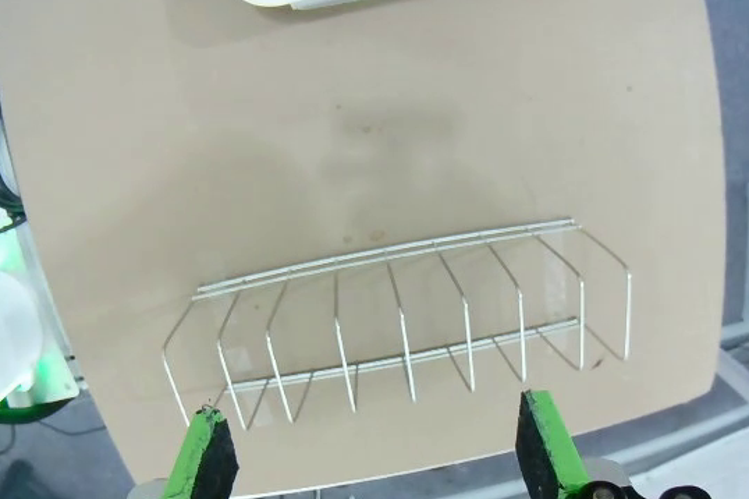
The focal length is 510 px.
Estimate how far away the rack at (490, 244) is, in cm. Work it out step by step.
Real size ≈ 12.7 cm
Edge pixels: (384, 246), (412, 400)
Apparent size = √((412 - 384)² + (400 - 246)²) = 157 px
Distance = focal length × real size / apparent size = 510 × 12.7 / 157 = 41.3 cm
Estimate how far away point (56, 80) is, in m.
0.312
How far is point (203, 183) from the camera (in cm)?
35.1
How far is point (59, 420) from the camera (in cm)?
141.1
